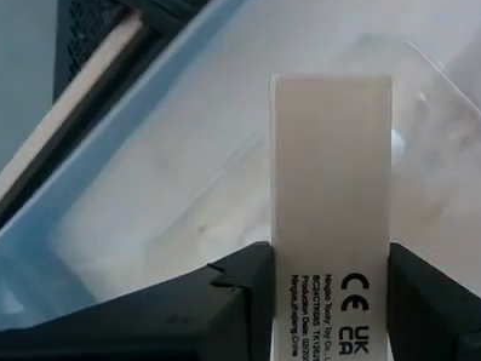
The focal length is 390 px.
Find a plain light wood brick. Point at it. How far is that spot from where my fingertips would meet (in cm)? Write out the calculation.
Where the fingertips would meet: pixel (325, 265), depth ~ 11.0 cm
Plain light wood brick: pixel (330, 182), depth ~ 9.0 cm
Ahead = object depth - fingertip depth = 9.0 - 11.0 = -2.0 cm
Right of the fingertips ~ -0.1 cm
Down from the fingertips ~ -2.2 cm
Distance = sqrt(ahead**2 + right**2 + down**2) = sqrt((-2.0)**2 + (-0.1)**2 + (-2.2)**2) = 3.0 cm
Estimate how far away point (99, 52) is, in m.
0.186
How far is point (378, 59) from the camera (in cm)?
17.2
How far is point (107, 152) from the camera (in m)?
0.198
